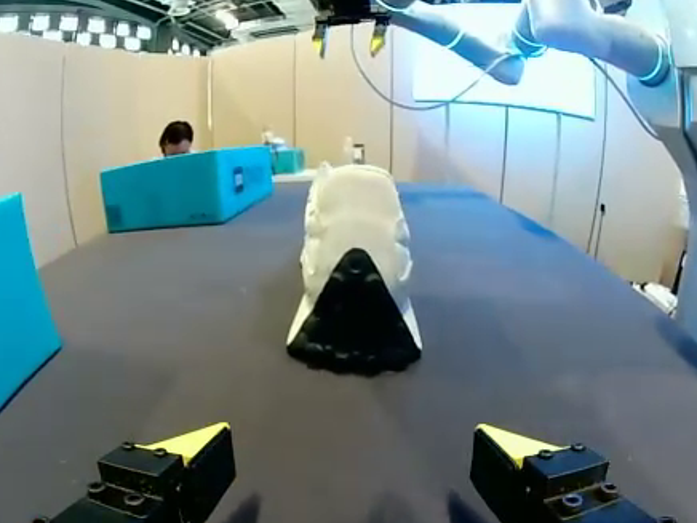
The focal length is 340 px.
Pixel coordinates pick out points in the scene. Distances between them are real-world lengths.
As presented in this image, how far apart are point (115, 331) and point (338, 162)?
2.42m

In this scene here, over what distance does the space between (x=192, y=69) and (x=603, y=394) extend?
3322 millimetres

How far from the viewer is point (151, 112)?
7.201ft

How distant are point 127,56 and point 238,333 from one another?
279.7 cm

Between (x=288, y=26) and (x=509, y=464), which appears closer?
(x=509, y=464)

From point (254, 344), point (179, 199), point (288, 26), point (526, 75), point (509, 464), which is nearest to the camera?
point (509, 464)

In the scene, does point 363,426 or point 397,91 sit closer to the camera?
point 363,426

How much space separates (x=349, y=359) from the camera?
7.93 inches

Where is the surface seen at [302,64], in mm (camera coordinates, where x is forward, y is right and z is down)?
(2341, -360, -1569)

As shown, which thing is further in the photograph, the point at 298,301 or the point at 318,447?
the point at 298,301

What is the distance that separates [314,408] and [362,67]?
8.292 ft

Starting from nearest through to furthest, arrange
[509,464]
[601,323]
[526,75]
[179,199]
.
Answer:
[509,464], [601,323], [179,199], [526,75]

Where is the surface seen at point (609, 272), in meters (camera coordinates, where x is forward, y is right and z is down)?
(0.389, 0.383, 0.004)

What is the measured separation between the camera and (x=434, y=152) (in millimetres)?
2258

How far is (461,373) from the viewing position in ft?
0.67

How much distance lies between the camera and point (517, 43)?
65.9cm

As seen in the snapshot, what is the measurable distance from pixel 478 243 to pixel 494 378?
0.32 metres

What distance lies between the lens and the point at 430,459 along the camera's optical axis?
5.52 inches

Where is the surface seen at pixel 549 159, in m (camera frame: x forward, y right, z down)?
(1.983, 1.376, -0.753)

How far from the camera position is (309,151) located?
8.397 feet

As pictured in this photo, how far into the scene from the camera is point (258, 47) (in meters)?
2.40

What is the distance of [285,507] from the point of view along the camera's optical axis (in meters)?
0.12

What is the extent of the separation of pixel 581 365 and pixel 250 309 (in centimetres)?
27.8
